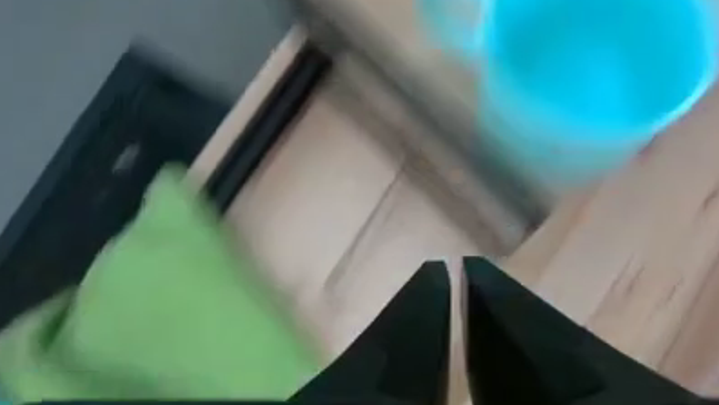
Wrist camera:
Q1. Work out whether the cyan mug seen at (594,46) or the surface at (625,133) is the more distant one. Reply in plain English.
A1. the cyan mug seen at (594,46)

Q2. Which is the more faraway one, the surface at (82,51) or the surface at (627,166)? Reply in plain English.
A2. Farther: the surface at (82,51)

